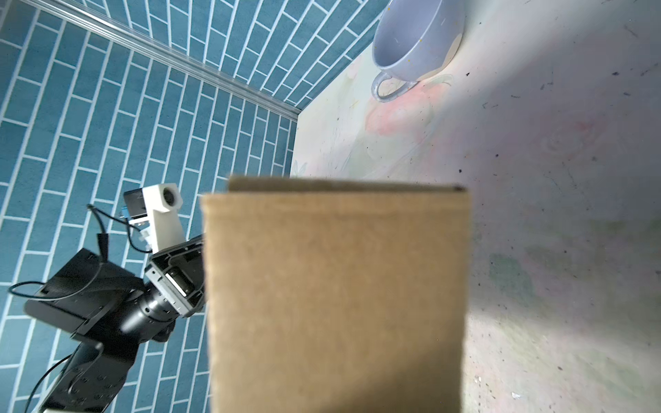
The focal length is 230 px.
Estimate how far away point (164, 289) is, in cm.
23.5
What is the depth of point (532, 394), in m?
0.199
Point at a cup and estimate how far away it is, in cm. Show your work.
Pixel: (411, 62)
Edge pixels: (372, 51), (456, 51)
Apparent size = 456 - 372 = 84 px
Real size ≈ 11.6 cm
Distance from the camera = focal length · real size / apparent size = 230 · 11.6 / 84 = 31.8 cm
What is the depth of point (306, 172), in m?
0.666
